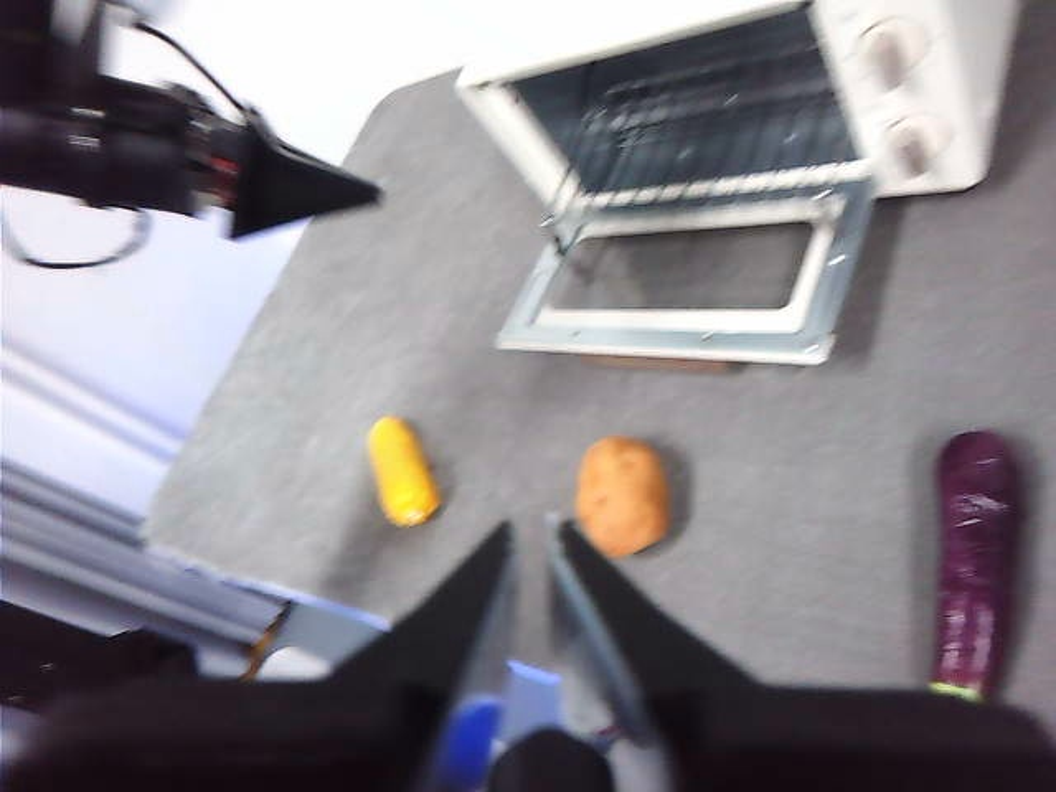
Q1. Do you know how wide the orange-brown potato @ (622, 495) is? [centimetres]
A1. 6.8

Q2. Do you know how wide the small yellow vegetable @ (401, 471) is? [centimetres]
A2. 5.0

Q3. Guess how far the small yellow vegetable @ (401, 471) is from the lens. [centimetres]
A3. 66.2

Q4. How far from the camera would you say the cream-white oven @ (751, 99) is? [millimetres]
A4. 637

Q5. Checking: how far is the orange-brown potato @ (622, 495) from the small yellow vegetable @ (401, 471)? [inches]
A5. 9.5

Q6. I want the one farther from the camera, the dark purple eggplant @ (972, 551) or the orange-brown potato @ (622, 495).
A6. orange-brown potato

